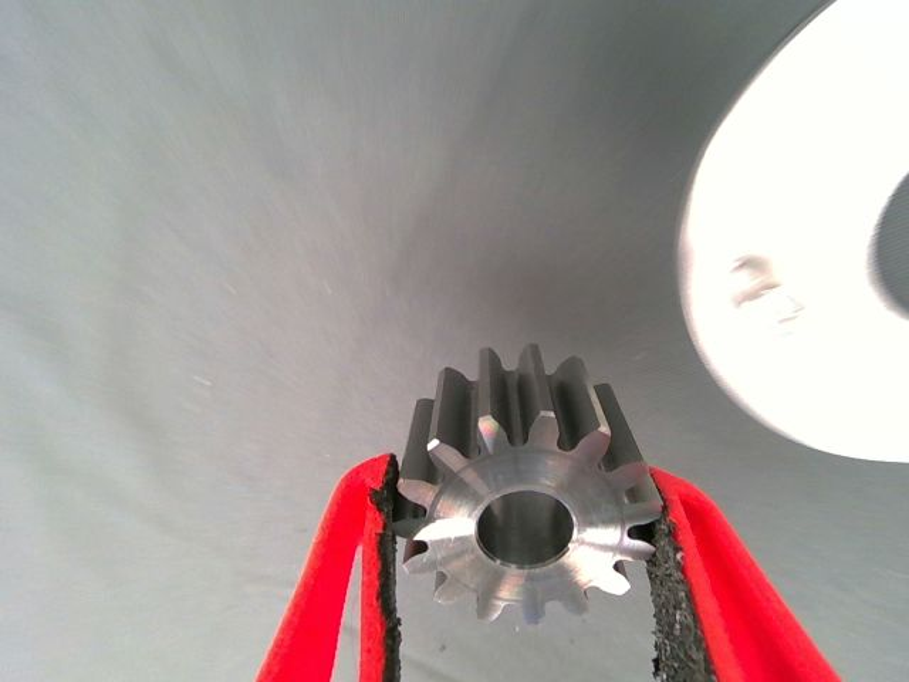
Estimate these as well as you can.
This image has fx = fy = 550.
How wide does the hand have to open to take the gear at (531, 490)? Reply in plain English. Just about 3.8 cm.
